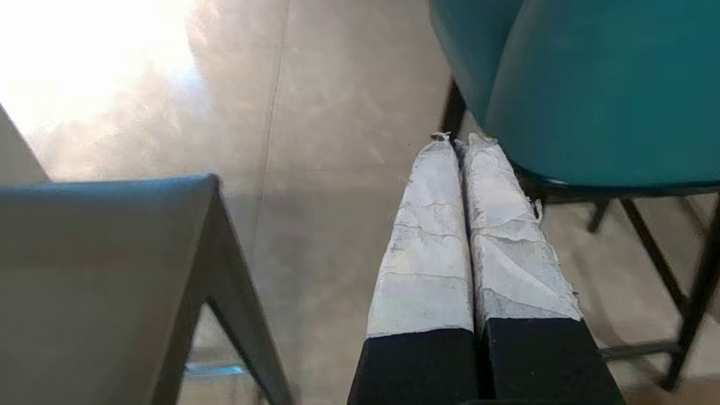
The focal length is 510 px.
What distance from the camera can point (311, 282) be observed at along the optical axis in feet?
3.548

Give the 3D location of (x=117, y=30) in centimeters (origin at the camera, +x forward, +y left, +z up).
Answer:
(180.3, 81.9, 58.8)

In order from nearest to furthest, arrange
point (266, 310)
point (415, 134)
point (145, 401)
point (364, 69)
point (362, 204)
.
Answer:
point (145, 401) → point (266, 310) → point (362, 204) → point (415, 134) → point (364, 69)

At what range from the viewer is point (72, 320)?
0.365 metres

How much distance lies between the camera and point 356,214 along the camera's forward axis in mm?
1203

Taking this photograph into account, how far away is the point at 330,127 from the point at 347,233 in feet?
1.272

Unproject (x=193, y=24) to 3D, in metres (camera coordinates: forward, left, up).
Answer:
(1.829, 0.576, 0.623)

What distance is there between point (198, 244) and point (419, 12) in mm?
1669

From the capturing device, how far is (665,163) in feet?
1.421

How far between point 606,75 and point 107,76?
5.222 ft

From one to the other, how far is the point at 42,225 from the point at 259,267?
699 millimetres

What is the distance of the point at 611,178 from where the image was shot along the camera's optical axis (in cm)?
45.4

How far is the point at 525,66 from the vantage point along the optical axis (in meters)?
0.413

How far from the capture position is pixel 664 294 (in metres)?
1.018

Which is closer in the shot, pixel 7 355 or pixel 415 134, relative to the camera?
pixel 7 355

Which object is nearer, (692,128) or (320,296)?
(692,128)

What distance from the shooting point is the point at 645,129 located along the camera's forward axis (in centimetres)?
39.4

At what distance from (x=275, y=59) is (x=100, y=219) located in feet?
4.358

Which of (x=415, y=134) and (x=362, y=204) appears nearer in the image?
(x=362, y=204)

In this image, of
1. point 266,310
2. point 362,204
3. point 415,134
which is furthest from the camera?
point 415,134

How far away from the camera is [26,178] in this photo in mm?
1223

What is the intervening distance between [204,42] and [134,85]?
29.4cm

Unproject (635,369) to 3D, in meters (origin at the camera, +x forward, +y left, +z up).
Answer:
(0.913, -0.511, -0.311)
